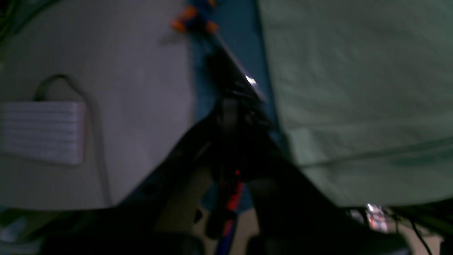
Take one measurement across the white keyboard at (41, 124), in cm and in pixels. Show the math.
True size ≈ 12.3 cm
Edges: (41, 160), (42, 101)
Size in the image = sqrt((42 - 41)^2 + (160 - 101)^2) = 59 px
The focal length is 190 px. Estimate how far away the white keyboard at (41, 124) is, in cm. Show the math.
Distance from the camera = focal length * true size / size in the image = 190 * 12.3 / 59 = 39.6 cm
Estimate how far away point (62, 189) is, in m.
0.39
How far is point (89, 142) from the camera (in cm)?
37.8
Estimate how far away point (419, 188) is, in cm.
22.1
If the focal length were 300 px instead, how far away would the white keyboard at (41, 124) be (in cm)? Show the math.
Distance from the camera = focal length * true size / size in the image = 300 * 12.3 / 59 = 62.5 cm
